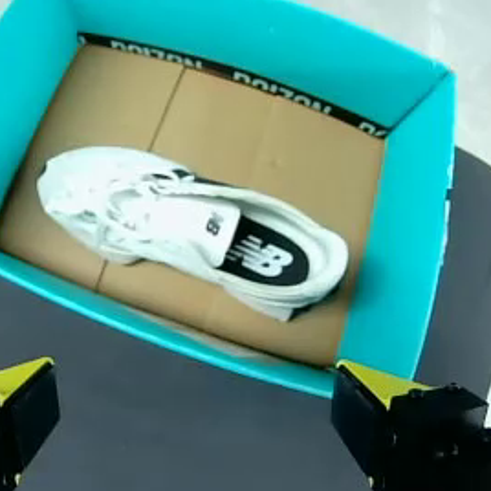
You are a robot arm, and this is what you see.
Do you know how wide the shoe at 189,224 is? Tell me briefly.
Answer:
My estimate is 7.3 cm.
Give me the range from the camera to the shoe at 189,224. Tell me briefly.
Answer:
29.9 cm from the camera.
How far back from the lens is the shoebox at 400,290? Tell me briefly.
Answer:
Depth: 28.2 cm.
